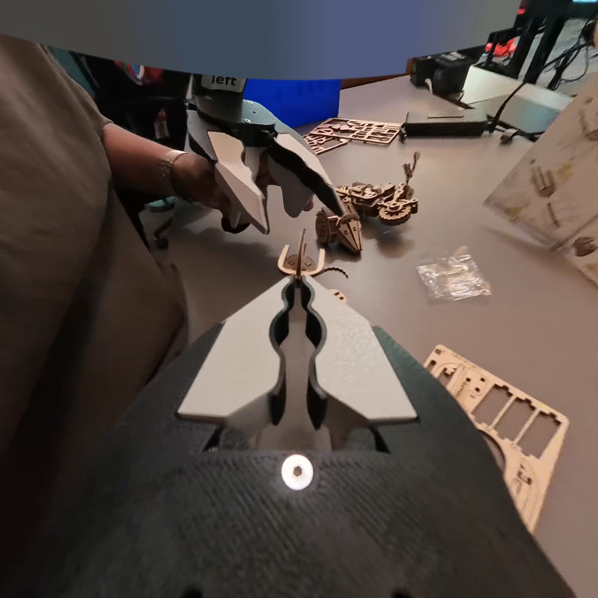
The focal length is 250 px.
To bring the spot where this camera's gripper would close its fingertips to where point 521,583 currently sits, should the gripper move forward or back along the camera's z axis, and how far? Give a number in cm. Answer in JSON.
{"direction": "back", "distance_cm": 11.5}

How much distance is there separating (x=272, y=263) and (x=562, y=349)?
10.95 inches

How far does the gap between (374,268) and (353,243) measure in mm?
38

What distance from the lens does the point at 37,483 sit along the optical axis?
0.135 metres

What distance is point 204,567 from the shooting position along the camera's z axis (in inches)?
1.53

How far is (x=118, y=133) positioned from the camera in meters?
0.312

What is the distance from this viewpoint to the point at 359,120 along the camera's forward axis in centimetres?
53.6

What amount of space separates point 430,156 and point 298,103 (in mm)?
297

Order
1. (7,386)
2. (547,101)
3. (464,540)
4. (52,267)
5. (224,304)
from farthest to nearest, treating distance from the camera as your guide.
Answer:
(547,101), (224,304), (52,267), (7,386), (464,540)

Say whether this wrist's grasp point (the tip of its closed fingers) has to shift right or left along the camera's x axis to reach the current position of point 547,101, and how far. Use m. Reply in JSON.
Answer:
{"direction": "right", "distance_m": 0.473}

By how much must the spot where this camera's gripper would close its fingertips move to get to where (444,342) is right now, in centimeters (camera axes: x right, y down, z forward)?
(12.7, 5.2, 6.6)

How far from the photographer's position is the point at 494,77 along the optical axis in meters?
0.589

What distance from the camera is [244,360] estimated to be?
8.0 centimetres

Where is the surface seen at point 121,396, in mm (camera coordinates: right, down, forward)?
(-123, 68, 175)

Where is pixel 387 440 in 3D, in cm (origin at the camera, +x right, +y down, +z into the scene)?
(2.1, 3.3, 5.9)

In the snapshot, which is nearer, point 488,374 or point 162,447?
point 162,447

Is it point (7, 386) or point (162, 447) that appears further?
point (7, 386)

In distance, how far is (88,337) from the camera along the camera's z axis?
177 millimetres

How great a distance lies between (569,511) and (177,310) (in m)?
0.317

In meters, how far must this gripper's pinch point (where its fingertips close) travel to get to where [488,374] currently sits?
0.170

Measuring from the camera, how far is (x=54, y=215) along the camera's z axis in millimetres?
152

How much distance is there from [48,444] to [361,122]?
0.641m

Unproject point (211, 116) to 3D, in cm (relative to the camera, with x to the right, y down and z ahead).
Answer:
(-7.2, -15.1, 20.7)

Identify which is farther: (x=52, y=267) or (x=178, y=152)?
(x=178, y=152)

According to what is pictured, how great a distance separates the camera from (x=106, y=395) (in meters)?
0.169

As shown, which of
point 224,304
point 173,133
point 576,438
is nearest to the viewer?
point 576,438

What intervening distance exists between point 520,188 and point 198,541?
1.228 ft
